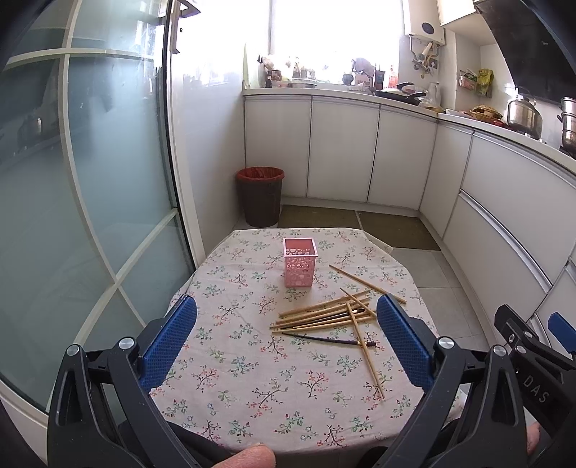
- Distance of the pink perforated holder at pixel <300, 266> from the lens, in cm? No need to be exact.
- 51 cm.
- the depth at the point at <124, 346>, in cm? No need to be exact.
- 6 cm.
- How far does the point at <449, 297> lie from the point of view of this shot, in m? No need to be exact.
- 0.81 m.
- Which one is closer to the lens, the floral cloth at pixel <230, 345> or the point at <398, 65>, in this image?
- The floral cloth at pixel <230, 345>.
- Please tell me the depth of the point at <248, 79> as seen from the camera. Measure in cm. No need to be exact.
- 106 cm.
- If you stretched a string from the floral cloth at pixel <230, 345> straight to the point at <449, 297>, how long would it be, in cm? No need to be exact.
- 97 cm.
